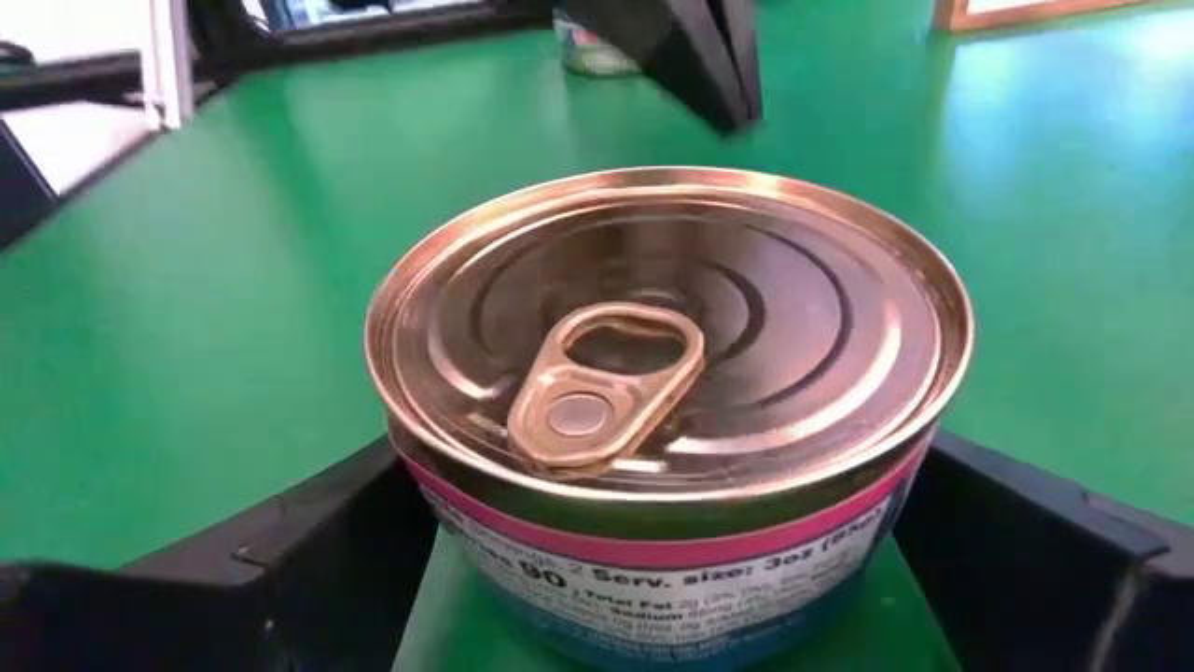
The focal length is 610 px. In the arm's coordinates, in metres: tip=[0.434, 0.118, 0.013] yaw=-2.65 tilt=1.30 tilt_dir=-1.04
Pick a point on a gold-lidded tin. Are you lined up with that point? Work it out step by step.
Gold-lidded tin: at (666, 404)
Where the gripper would land if it went straight down: (664, 442)
Offset right in the picture ≈ 0.001 m
Offset up in the picture ≈ -0.022 m (as if seen from straight overhead; perspective puts the point's pixel above the landing spot)
Picture right, in the arm's axes = (cos(yaw), sin(yaw)) = (cos(-2.65), sin(-2.65)) = (-0.882, -0.472)
Picture up, in the arm's axes = (-sin(yaw), cos(yaw)) = (0.472, -0.882)
Move = offset right * picture right + offset up * picture up = 0.001 * (-0.882, -0.472) + (-0.022) * (0.472, -0.882) = (-0.011, 0.019) m
New position = tip + move = (0.434, 0.118) + (-0.011, 0.019) = (0.423, 0.137) m
Length of the move = sqrt((-0.011)^2 + 0.019^2) = 0.022 m
Lined up (within 0.02 m)? 0.022 >= 0.02, so no
